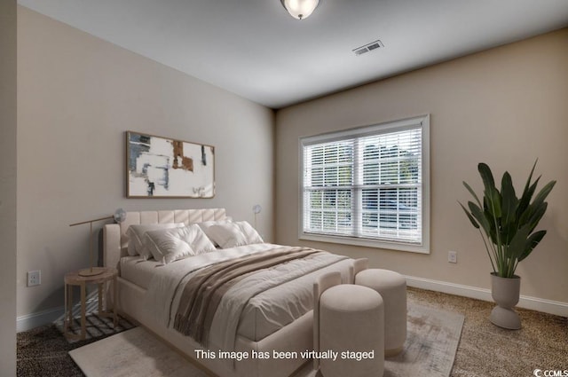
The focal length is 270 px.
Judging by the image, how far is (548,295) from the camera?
9.10 ft

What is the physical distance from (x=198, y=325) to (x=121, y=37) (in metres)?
2.99

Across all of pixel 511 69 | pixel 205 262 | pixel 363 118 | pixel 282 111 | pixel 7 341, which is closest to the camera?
pixel 7 341

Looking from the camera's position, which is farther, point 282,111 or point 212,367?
point 282,111

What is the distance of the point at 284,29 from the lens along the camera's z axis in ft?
8.92

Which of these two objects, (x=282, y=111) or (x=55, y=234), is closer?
(x=55, y=234)

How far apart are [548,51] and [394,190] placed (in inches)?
83.9

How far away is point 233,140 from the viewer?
4.39 m

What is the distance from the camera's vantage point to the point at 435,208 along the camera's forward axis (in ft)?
11.3

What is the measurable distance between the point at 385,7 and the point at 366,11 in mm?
167

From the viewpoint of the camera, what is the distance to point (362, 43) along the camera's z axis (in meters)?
2.96

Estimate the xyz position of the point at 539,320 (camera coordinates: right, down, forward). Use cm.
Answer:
(246, 128, 259)

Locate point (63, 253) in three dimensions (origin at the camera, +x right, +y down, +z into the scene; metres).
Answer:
(-2.16, 0.64, 2.64)

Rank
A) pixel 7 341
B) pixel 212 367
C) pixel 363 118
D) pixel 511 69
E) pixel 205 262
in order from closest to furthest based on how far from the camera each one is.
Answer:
pixel 7 341 < pixel 212 367 < pixel 205 262 < pixel 511 69 < pixel 363 118

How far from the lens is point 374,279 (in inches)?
82.8

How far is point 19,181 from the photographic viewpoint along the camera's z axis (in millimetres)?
2369

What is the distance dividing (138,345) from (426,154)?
12.3ft

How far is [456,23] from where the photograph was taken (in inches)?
103

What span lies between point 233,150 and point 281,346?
3.27 metres

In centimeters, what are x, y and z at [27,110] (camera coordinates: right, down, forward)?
(-232, -71, 243)

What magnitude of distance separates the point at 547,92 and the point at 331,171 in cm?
267

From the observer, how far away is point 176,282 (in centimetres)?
214

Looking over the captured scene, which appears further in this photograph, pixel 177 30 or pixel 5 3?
pixel 177 30
